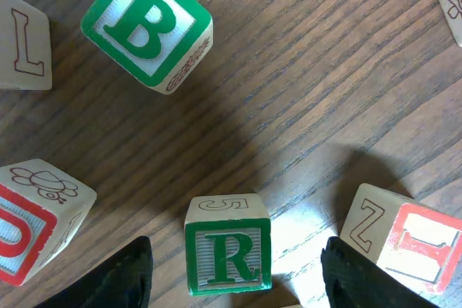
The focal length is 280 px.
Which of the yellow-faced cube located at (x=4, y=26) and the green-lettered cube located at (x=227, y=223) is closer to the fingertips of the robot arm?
The green-lettered cube

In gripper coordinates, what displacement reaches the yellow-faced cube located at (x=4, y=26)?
Left 7.2 cm, up 7.0 cm, forward 2.4 cm

